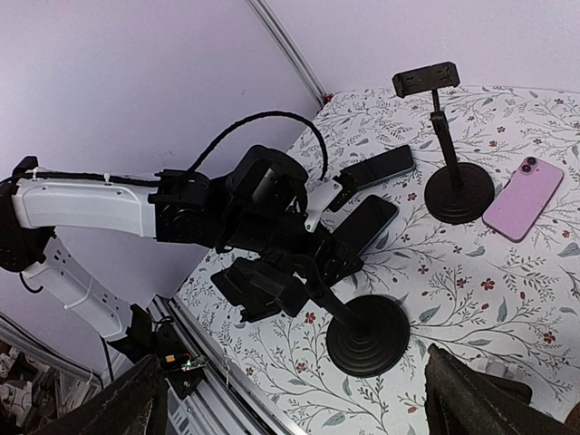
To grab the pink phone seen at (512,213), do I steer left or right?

From what I can see, right.

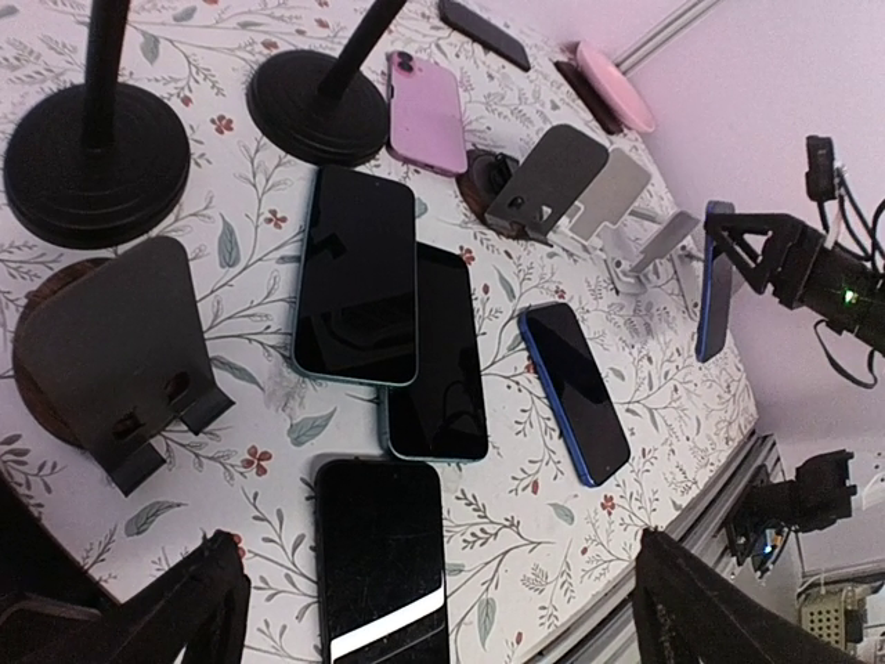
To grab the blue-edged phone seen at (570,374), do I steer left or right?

From what I can see, right.

